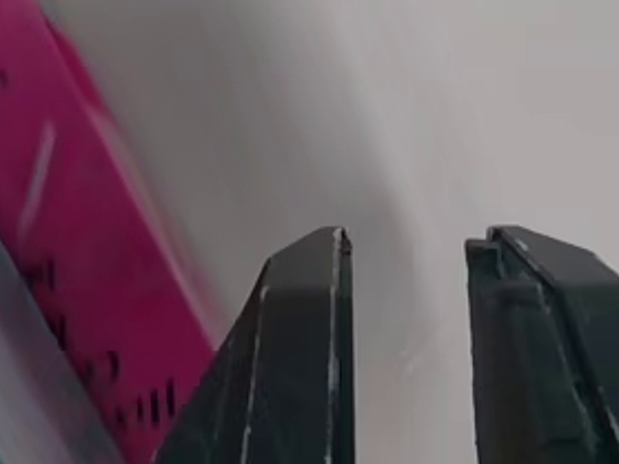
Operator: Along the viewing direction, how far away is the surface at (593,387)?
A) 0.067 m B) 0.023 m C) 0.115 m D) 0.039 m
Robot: A
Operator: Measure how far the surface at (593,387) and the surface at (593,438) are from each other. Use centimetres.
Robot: 0.4 cm.
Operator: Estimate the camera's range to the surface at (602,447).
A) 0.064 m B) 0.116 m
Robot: A
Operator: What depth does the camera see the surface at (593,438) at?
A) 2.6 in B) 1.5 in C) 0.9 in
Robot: A
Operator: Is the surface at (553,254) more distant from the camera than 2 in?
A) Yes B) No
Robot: A
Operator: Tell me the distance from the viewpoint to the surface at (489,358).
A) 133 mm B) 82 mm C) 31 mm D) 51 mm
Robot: B
